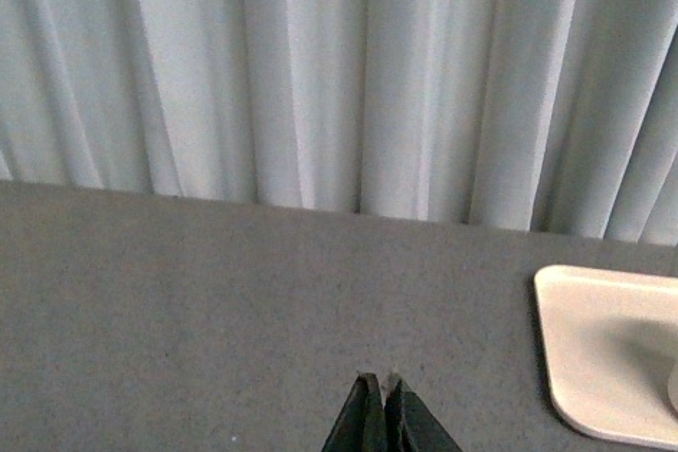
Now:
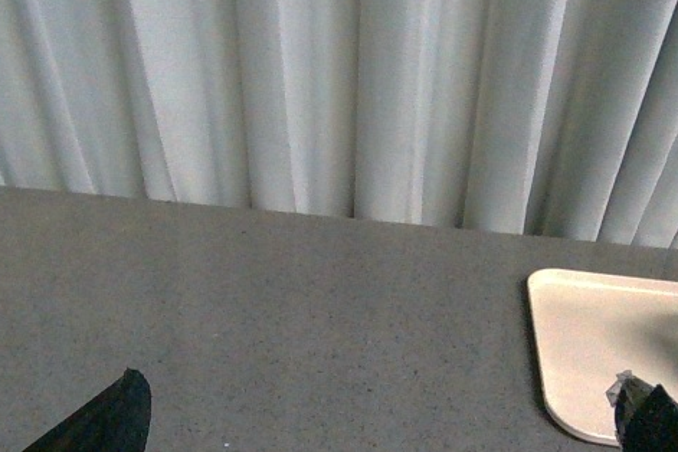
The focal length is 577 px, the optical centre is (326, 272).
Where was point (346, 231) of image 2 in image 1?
[352, 227]
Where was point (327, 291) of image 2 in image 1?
[333, 287]
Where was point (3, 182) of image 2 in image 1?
[10, 176]
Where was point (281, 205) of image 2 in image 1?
[287, 199]
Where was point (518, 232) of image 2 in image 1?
[525, 228]
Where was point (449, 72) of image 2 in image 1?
[457, 69]
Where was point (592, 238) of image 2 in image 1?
[599, 235]
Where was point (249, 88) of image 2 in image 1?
[257, 84]
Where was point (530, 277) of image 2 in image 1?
[537, 273]
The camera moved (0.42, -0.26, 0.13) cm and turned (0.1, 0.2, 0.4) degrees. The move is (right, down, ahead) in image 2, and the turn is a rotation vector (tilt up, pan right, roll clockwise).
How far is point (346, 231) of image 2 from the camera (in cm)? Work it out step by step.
Match in image 1: (352, 227)
Lens distortion: small
Corrected for the turn = (352, 227) rotated by (-0.1, -0.2, -0.4) degrees = (350, 228)
Disparity in x = 350 - 346 = 4 px, too small to triangulate
Depth ≈ 69.8 cm
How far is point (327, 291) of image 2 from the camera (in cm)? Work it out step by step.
Match in image 1: (333, 287)
Lens distortion: small
Corrected for the turn = (333, 287) rotated by (-0.1, -0.2, -0.4) degrees = (331, 288)
Disparity in x = 331 - 327 = 4 px, too small to triangulate
Depth ≈ 57.8 cm
